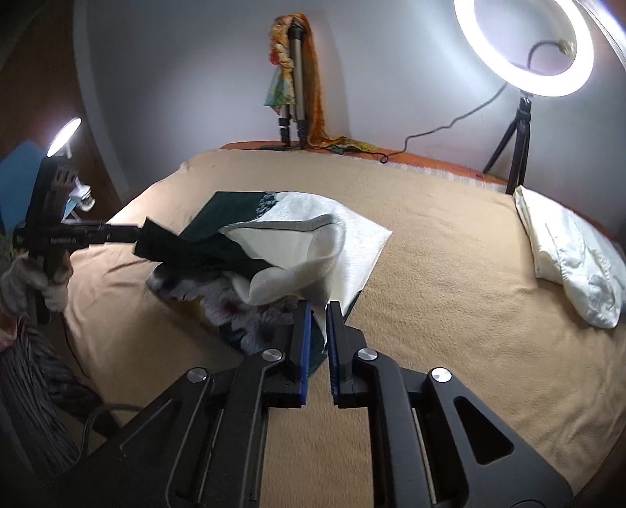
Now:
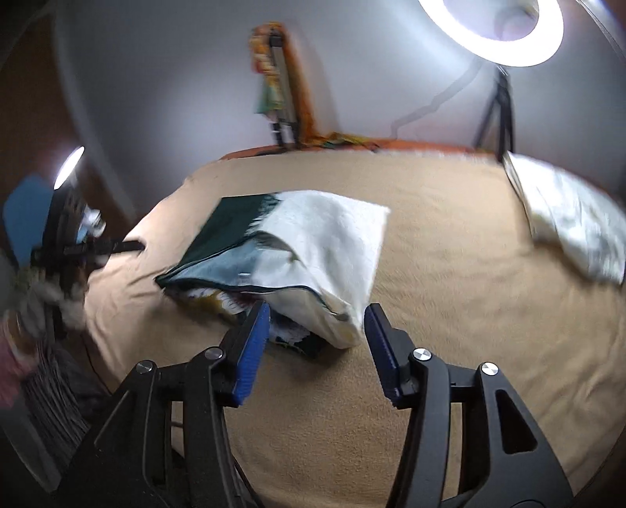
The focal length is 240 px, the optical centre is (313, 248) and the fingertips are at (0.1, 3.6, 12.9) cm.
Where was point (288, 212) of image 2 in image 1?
[284, 215]
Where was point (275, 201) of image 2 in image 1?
[273, 201]
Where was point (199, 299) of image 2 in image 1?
[181, 302]
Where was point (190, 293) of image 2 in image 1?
[172, 293]
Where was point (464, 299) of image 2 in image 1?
[465, 335]
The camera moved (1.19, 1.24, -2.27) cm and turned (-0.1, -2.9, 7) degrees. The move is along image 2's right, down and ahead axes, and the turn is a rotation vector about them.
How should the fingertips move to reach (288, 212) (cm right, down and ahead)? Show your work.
Same point in image 1: (284, 215)
Lens distortion: small
Corrected for the turn = (284, 215) rotated by (0.1, 2.9, -7) degrees = (292, 218)
Disparity in y = 218 - 212 = 6 px, too small to triangulate
Depth by eye: about 30.2 cm
Right of the camera = (x - centre x) * depth / focal length = (288 - 313) * 30.2 / 240 = -3.1 cm
Down from the camera = (y - centre y) * depth / focal length = (212 - 248) * 30.2 / 240 = -4.5 cm
Offset = (right, down, depth) - fingertips = (-3.1, -4.5, 30.2) - (0.1, 3.6, 12.9) = (-3.2, -8.1, 17.3) cm
Between the fingers? no
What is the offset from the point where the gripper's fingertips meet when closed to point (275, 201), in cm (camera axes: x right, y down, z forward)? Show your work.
Same point in image 1: (273, 201)
Lens distortion: small
Corrected for the turn = (273, 201) rotated by (0.1, 2.9, -7) degrees = (280, 205)
Disparity in x = 280 - 275 = 5 px, too small to triangulate
Depth by eye: about 33.3 cm
Right of the camera: about -5.5 cm
Down from the camera: about -6.6 cm
Offset = (right, down, depth) - fingertips = (-5.5, -6.6, 33.3) - (0.1, 3.6, 12.9) = (-5.6, -10.2, 20.4) cm
Between the fingers? no
